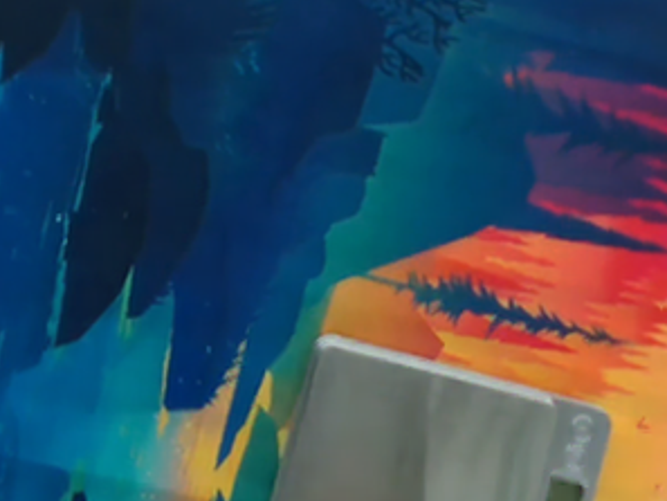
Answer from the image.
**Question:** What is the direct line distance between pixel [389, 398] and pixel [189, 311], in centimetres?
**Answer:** About 8.4cm, straight-line.

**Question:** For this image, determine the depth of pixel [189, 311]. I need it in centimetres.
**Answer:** 39.1cm from the camera.

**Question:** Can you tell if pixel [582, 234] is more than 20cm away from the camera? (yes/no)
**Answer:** yes

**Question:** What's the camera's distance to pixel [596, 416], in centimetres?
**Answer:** 39.5cm from the camera.

